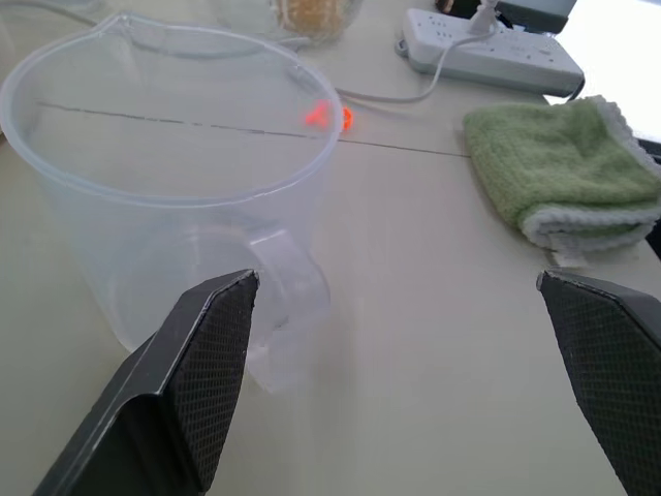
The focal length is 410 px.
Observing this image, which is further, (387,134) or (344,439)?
(387,134)

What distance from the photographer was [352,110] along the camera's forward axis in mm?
329

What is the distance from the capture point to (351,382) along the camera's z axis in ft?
0.601

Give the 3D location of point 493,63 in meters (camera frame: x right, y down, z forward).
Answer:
(0.169, -0.187, 0.409)

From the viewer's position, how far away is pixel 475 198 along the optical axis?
0.298 m

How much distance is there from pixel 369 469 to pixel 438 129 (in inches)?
10.85

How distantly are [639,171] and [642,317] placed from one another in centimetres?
30.4

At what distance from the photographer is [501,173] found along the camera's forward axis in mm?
294

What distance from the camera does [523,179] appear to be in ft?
0.935

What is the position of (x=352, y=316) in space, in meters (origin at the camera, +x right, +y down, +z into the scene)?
(0.013, 0.035, 0.206)

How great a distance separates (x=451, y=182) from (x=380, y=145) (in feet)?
0.199

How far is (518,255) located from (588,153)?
4.97 inches

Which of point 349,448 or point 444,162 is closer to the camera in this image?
point 349,448

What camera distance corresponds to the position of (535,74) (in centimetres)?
42.5

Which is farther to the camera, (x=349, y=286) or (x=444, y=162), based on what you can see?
(x=444, y=162)

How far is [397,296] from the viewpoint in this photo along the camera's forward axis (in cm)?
22.2

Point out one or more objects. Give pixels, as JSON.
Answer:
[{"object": "clear measuring cup", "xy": [176, 187]}]

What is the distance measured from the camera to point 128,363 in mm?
61
